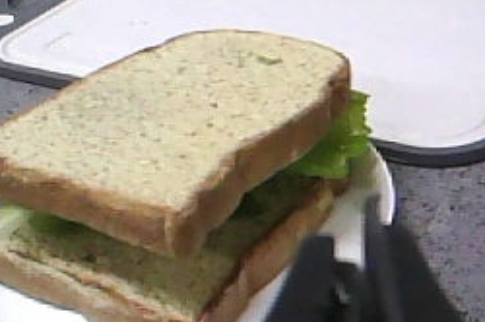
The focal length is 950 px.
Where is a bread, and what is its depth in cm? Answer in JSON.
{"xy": [144, 152], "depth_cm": 34.7}
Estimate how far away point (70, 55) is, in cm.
54.8
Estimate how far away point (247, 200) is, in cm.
38.1
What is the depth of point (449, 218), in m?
0.415
